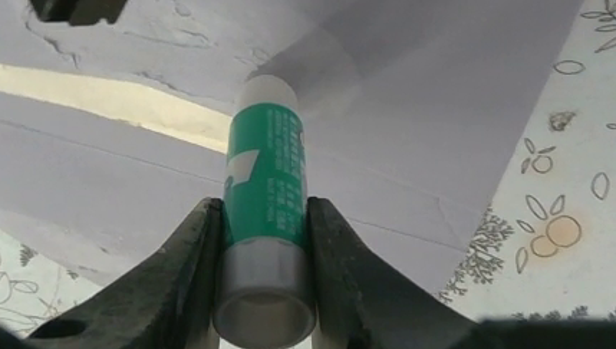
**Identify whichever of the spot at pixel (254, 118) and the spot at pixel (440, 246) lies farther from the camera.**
The spot at pixel (440, 246).

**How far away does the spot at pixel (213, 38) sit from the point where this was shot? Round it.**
17 cm.

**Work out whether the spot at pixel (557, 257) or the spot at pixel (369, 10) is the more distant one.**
The spot at pixel (557, 257).

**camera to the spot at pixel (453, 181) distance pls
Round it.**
19 cm.

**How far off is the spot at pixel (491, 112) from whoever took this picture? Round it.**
18 cm.

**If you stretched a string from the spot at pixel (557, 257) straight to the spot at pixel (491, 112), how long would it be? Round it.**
5 cm.

